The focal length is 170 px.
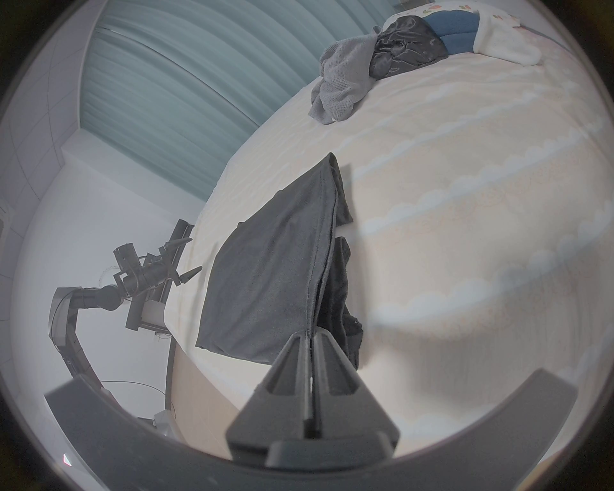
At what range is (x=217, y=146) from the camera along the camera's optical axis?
1.530 metres

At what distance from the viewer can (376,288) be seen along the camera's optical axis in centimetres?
11.7

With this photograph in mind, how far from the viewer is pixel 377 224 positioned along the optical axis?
0.450 feet

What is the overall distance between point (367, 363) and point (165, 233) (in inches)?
121.07

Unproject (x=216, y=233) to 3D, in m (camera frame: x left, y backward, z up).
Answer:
(0.288, -0.495, 0.039)

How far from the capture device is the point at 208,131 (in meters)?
1.362

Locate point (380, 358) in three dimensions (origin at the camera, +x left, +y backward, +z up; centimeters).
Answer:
(-4.9, -9.2, -7.5)

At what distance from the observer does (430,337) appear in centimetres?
7.9

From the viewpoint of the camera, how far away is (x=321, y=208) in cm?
16.0

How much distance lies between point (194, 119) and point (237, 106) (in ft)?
1.646

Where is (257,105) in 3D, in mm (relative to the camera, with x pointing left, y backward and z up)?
(434, -1171, 1240)

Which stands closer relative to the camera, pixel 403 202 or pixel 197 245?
pixel 403 202

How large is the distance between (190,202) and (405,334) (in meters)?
2.894

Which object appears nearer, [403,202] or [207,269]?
[403,202]

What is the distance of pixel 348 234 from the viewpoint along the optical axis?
15.4 cm

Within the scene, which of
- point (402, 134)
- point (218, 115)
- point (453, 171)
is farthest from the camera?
point (218, 115)

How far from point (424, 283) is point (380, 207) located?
0.077 meters

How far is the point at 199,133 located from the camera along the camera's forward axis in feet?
4.495

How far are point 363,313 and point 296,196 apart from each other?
14.8 centimetres

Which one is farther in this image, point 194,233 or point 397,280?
point 194,233

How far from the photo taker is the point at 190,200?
7.205 feet

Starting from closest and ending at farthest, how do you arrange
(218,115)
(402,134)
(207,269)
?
(402,134), (207,269), (218,115)

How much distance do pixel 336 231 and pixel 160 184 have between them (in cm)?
286.8
